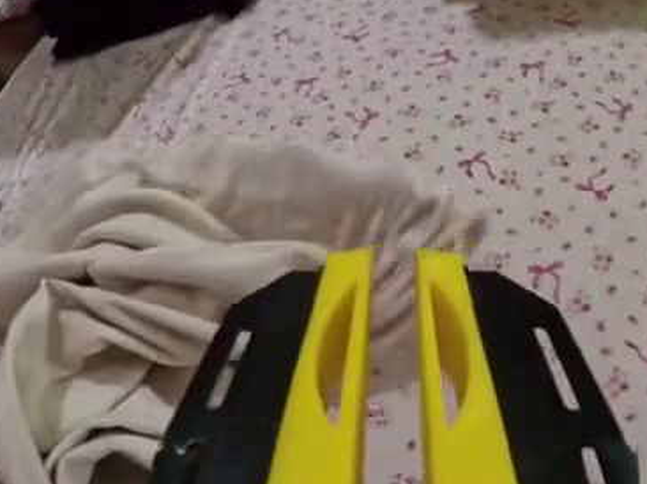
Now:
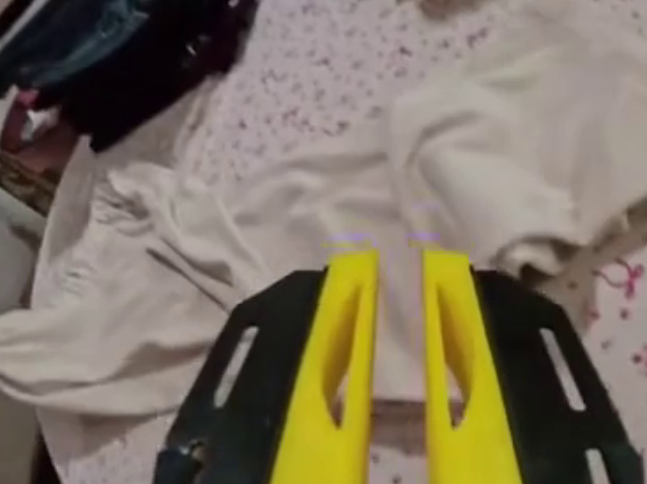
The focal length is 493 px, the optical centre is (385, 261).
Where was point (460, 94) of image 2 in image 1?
[505, 119]
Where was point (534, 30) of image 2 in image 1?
[591, 79]
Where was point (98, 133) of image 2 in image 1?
[65, 40]
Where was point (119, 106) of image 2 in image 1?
[99, 18]
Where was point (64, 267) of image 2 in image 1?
out of view
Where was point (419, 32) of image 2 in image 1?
[468, 41]
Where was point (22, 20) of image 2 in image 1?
out of view
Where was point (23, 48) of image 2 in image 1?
out of view
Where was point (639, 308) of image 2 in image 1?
out of view
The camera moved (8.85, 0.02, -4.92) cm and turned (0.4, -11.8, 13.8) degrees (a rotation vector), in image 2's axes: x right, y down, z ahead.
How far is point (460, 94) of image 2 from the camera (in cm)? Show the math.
In image 1: (505, 119)
Lens distortion: small
Without the rotation = (505, 119) rotated by (-0.4, 11.8, -13.8) degrees = (578, 74)
Shift in x = 578 - 460 = 118 px
Pixels from centre = 578 - 385 = 193 px
Depth = (focal length · move right - pixels from centre · move ahead) / shift = (493 · 8.85 - 193 · (-4.92)) / 118 = (4363.05 - (-949.56)) / 118 = 5312.61 / 118 = 45.0 cm
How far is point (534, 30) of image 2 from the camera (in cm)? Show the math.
In image 1: (591, 79)
Lens distortion: too large to triangulate
Depth ≈ 43.1 cm
